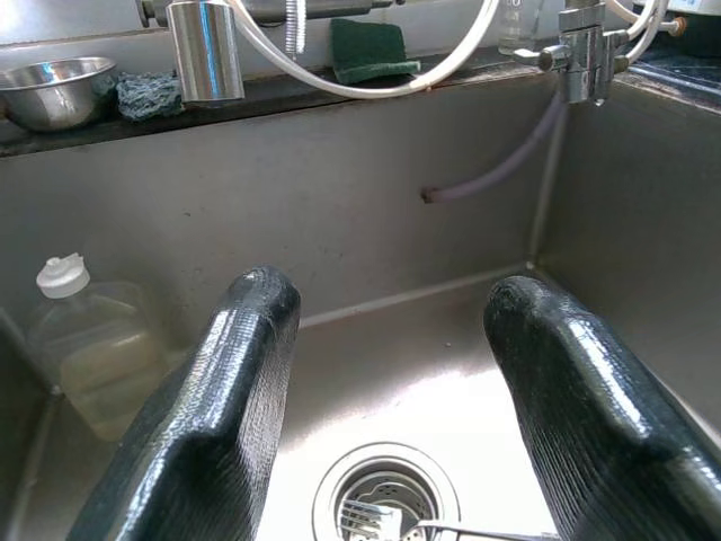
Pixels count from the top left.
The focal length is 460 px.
Q: Which of the spot at pixel 561,257 and the spot at pixel 655,312 is at the greater distance from the camera? Reply in plain English.
A: It would be the spot at pixel 561,257.
Q: Estimate depth: the spot at pixel 455,225. Reply in plain English.
A: That's 46 cm.
Q: From where the camera stands, is the spot at pixel 381,395 or the spot at pixel 204,74 closer? Reply in plain English.
A: The spot at pixel 204,74.
Q: Judging by depth only, is the spot at pixel 505,105 nearer to the viewer than the spot at pixel 21,91? Return a boolean.
A: false
